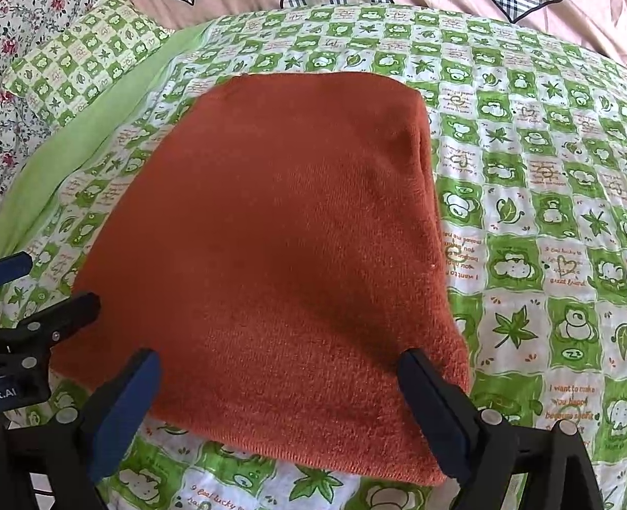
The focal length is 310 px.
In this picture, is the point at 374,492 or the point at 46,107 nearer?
the point at 374,492

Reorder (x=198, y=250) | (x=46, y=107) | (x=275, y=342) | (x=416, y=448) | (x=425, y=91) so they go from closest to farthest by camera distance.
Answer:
(x=416, y=448)
(x=275, y=342)
(x=198, y=250)
(x=425, y=91)
(x=46, y=107)

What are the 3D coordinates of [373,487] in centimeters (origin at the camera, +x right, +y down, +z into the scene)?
(3.2, 11.1, 12.1)

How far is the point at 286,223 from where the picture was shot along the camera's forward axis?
0.166 m

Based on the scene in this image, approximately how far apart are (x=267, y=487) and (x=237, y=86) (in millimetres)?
331

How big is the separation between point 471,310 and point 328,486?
0.396 ft

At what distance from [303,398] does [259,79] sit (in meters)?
0.290

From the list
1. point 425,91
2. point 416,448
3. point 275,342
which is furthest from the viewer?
point 425,91

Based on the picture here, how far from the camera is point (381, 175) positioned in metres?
0.177

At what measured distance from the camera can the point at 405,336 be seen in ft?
0.415

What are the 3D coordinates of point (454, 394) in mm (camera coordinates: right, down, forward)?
(44, 42, 83)

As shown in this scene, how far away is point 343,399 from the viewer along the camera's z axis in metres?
0.119

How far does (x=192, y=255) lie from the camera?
16.3 cm

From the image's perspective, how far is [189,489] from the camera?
12.1 cm

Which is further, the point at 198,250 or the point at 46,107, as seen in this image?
the point at 46,107

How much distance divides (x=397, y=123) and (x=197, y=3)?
55.5cm

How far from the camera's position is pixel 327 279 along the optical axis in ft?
0.481

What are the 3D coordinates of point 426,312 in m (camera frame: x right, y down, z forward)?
(0.049, 0.024, 0.129)

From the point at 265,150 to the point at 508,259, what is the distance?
0.174 meters

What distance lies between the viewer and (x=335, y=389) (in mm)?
121

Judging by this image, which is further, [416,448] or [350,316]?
[350,316]

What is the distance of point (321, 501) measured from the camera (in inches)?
4.62

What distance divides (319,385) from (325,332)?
23 mm
